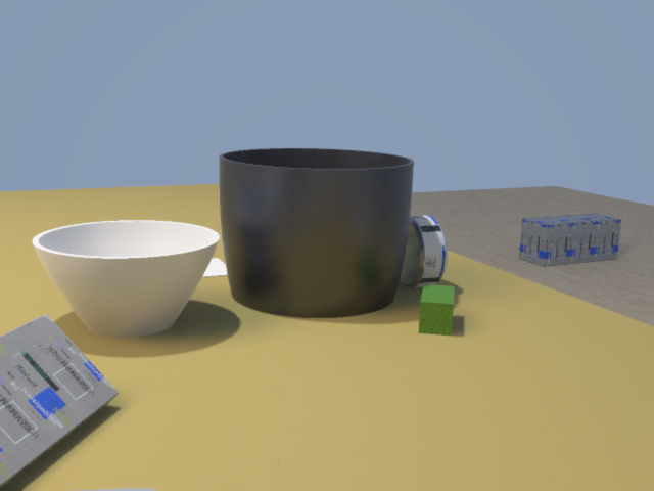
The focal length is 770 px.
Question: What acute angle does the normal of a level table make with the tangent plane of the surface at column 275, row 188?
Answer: approx. 0°

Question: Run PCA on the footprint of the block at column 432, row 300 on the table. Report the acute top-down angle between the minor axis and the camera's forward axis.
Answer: approx. 80°

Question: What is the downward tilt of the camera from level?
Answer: approx. 13°

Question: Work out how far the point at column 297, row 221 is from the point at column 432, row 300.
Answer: approx. 6.0 inches

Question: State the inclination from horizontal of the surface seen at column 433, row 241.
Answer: approx. 62°

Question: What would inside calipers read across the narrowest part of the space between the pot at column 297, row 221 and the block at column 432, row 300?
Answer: approx. 1.4 inches

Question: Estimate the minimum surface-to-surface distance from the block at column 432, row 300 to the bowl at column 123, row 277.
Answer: approx. 8.0 inches

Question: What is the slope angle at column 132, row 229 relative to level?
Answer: approx. 72°

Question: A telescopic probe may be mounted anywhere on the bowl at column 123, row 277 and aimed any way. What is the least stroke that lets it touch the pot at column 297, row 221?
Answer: approx. 1.0 inches

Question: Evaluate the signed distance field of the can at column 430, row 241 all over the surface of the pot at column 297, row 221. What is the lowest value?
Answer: approx. 0.3 inches

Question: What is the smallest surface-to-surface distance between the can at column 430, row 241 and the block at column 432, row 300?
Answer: approx. 2.5 inches

